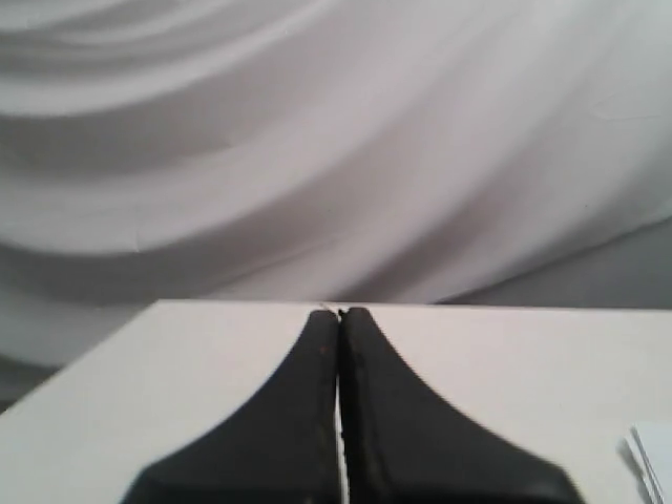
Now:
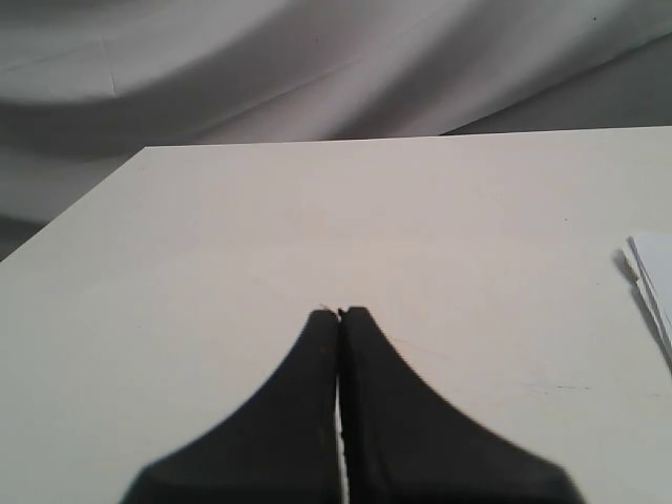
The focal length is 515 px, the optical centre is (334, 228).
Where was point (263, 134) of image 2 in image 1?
[272, 292]
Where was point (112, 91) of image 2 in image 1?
[135, 247]
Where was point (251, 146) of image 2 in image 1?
[260, 304]
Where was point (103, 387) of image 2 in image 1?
out of view
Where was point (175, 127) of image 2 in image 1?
[189, 281]
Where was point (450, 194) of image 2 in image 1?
[453, 367]
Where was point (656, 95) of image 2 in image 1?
[650, 275]
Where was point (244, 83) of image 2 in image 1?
[258, 244]
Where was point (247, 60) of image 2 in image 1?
[263, 224]
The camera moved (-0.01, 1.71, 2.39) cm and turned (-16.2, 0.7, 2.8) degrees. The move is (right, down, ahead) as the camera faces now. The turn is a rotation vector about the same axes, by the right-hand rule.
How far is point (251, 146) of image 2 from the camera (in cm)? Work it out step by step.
Same point in image 1: (260, 304)
Lens distortion: small
Without the rotation = (260, 304) rotated by (16.2, -0.7, -2.8) degrees = (254, 161)
Parallax in y = 161 - 146 = 15 px
Pixels from centre = 161 - 228 = -67 px
Depth = (focal length * move down - pixels from centre * move ahead) / parallax = (515 * 1.71 - (-67) * 2.39) / 15 = (880.65 - (-160.13)) / 15 = 1040.78 / 15 = 69.4 cm
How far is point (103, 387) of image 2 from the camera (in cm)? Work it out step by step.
Same point in image 1: out of view, so can't triangulate
Depth by eye ~ 35.8 cm
